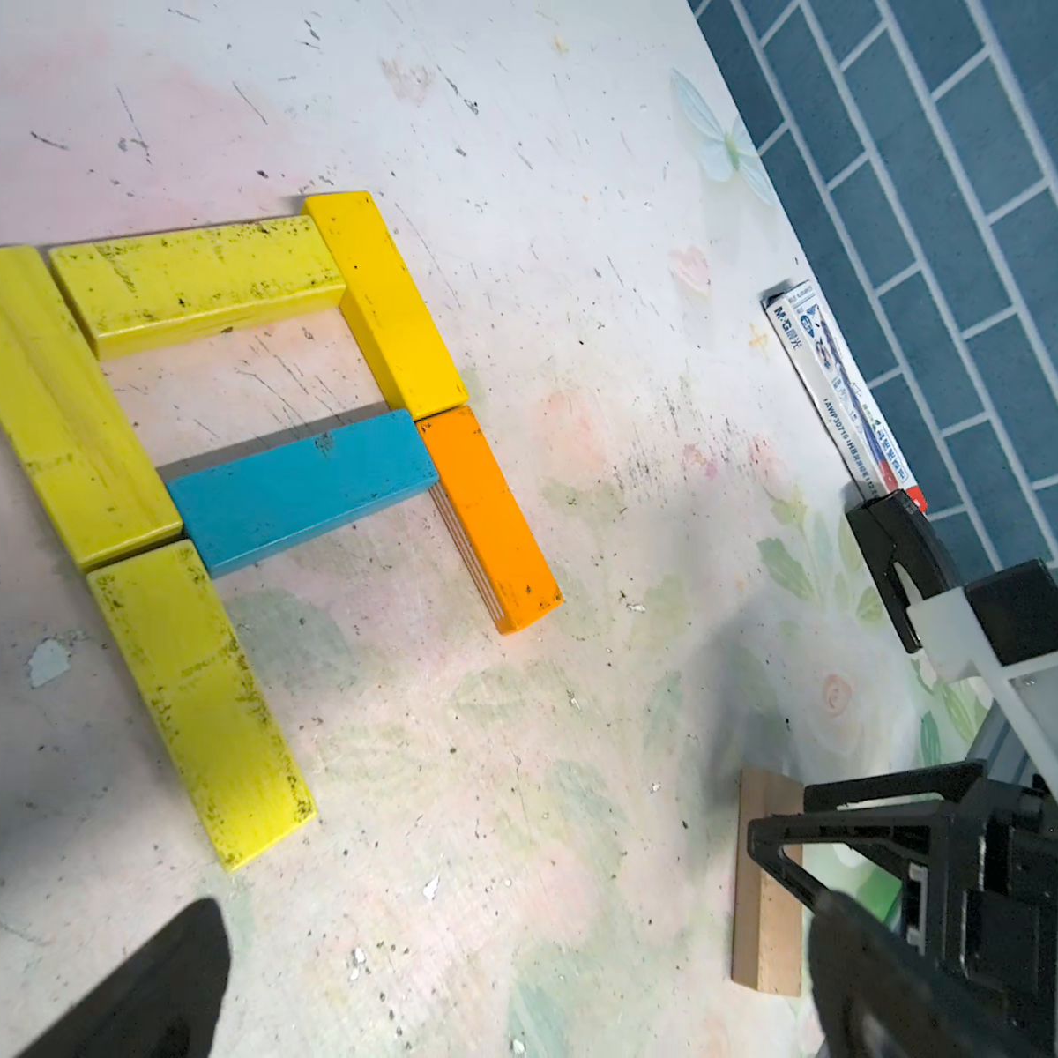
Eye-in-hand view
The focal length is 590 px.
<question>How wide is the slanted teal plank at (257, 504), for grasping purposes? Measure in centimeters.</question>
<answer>3.1 cm</answer>
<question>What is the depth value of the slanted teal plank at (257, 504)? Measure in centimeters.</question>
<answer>19.4 cm</answer>
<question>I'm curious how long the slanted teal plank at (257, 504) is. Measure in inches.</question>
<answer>3.4 in</answer>
